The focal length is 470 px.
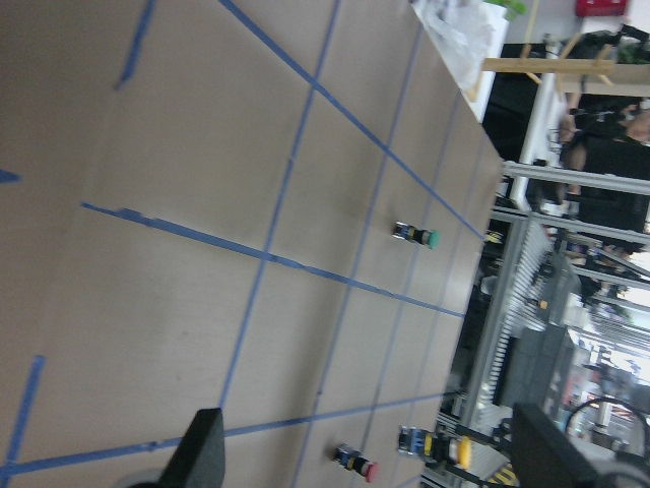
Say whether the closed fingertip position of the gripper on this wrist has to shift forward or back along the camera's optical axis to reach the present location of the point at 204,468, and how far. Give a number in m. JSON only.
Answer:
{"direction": "back", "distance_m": 0.037}

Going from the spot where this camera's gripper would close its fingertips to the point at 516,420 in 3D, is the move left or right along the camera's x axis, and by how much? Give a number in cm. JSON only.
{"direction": "right", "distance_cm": 4.4}

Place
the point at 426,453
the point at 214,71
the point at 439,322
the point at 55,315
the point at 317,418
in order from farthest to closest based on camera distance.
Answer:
the point at 439,322 > the point at 317,418 > the point at 426,453 > the point at 214,71 > the point at 55,315

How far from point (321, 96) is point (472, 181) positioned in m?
0.702

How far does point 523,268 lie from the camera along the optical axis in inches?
79.05

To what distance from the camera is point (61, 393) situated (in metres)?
0.432

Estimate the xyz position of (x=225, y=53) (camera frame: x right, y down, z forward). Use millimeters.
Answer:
(-108, -204, 498)

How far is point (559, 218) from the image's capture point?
1.898m

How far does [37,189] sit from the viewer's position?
1.234 feet

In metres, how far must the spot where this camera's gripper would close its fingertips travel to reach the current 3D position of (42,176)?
0.343

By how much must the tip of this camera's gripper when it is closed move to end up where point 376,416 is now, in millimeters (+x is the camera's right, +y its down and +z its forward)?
(94, 318, 878)

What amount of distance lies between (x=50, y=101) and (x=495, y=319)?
183.5 centimetres

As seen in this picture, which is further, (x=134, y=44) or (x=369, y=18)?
(x=369, y=18)

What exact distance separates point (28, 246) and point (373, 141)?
0.538 metres

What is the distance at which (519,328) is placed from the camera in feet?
6.869

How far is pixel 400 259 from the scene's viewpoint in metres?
0.975

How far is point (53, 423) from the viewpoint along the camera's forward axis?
1.416 ft

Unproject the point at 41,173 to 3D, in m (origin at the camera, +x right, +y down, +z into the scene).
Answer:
(-0.229, -0.058, 0.375)

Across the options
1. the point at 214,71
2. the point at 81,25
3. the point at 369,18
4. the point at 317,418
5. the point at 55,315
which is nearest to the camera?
the point at 81,25

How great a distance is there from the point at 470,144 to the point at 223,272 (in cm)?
80.1

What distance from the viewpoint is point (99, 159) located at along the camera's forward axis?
0.412 meters

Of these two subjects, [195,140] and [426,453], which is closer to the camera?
[195,140]

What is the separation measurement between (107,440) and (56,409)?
0.076 m

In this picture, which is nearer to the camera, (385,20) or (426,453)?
(426,453)

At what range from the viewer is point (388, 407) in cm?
108.6

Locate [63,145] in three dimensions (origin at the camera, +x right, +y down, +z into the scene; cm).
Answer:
(-21.7, -8.2, 38.5)

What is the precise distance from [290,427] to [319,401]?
0.244ft
